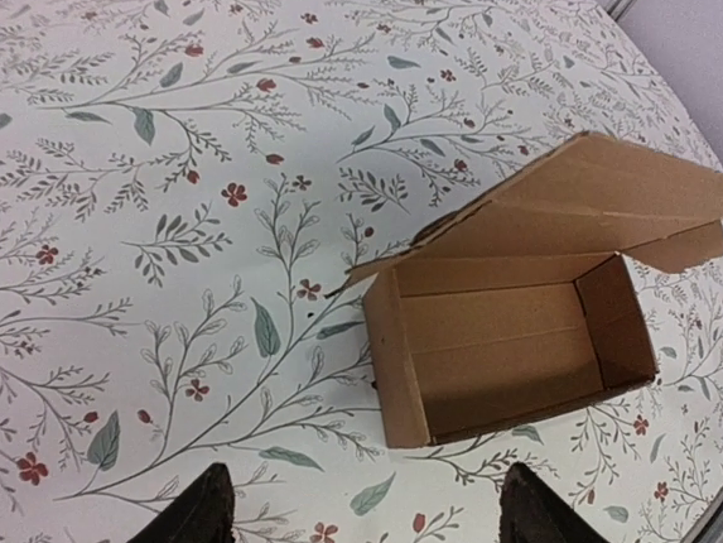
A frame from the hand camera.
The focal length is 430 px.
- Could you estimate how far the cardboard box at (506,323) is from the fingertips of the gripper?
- It measures 0.210 m.
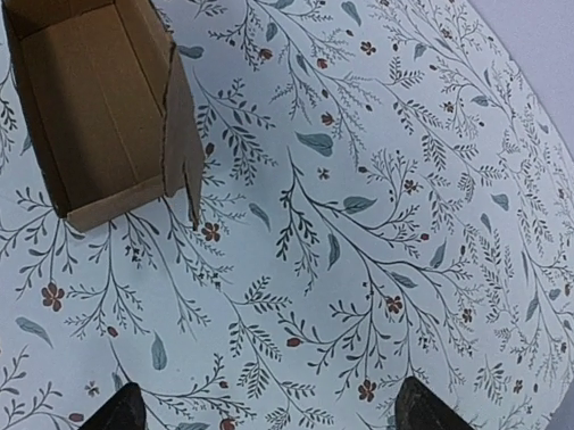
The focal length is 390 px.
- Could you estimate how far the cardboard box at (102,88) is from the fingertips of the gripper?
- It measures 0.260 m.
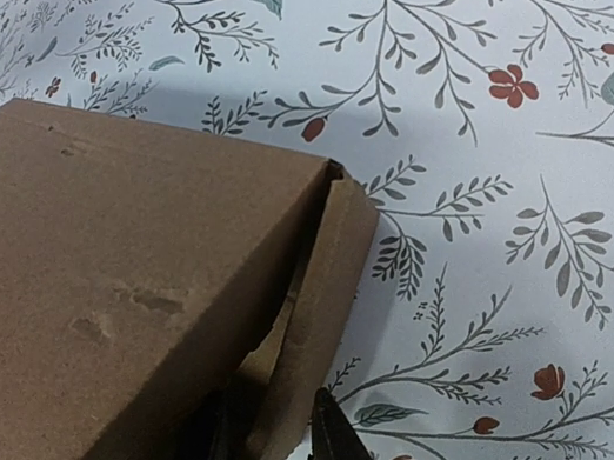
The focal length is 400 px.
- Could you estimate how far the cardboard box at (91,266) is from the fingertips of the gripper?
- It measures 0.056 m.
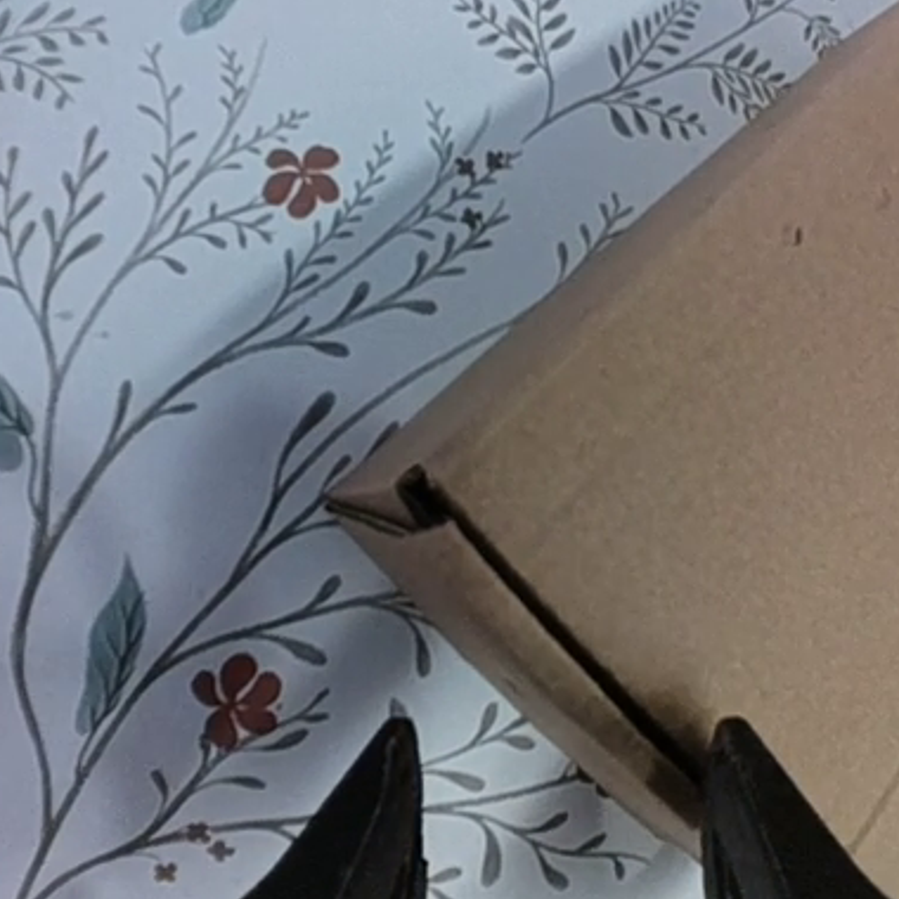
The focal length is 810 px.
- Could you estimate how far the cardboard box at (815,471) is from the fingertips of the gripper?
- It measures 0.052 m.
